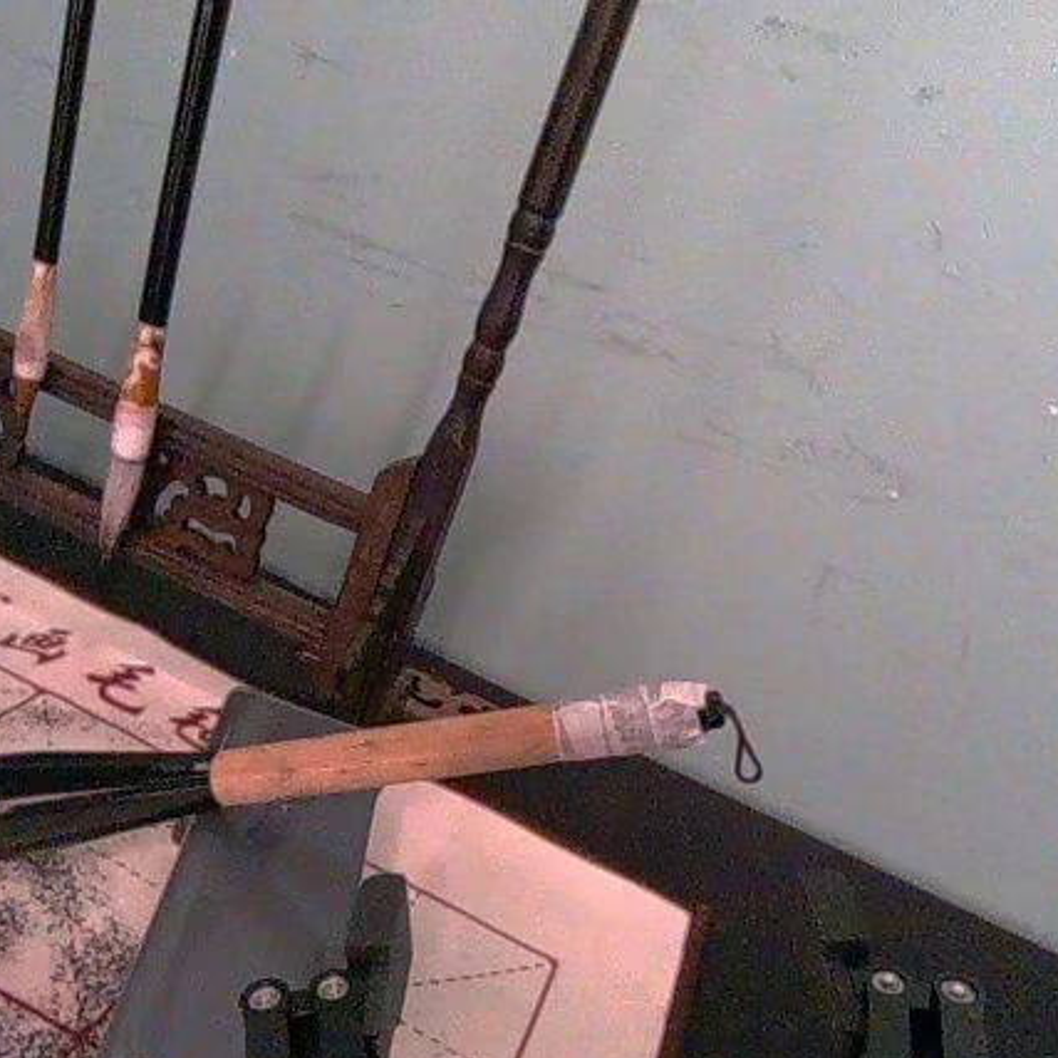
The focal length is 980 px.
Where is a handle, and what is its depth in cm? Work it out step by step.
Position in the image: (640, 719)
Edges: (211, 786), (701, 710)
Apparent span = sqrt((701 - 211)**2 + (786 - 710)**2) = 496 px
Actual span ~ 11.2 cm
Depth = focal length * actual span / apparent span = 980 * 11.2 / 496 = 22.1 cm
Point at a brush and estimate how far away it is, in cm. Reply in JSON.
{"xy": [137, 395], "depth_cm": 30.5}
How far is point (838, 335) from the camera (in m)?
0.369
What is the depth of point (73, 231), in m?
0.444
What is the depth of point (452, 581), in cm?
45.2
